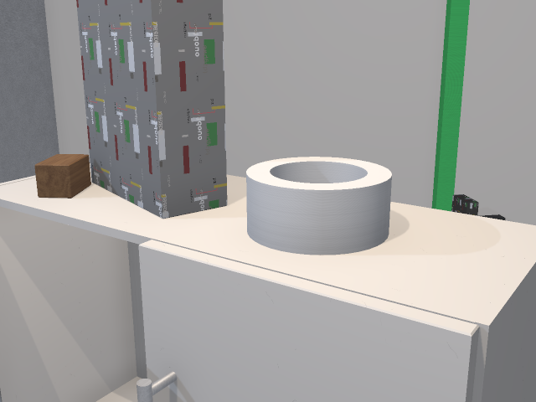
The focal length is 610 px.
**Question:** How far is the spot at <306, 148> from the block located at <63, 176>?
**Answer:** ~125.4 inches

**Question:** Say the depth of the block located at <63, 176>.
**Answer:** ~22.7 inches

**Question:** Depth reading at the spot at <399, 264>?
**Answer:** ~16.5 inches

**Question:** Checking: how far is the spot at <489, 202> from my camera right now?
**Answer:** ~138.4 inches

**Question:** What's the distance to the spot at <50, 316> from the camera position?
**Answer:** ~27.9 inches

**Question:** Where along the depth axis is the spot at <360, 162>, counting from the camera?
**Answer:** ~19.9 inches

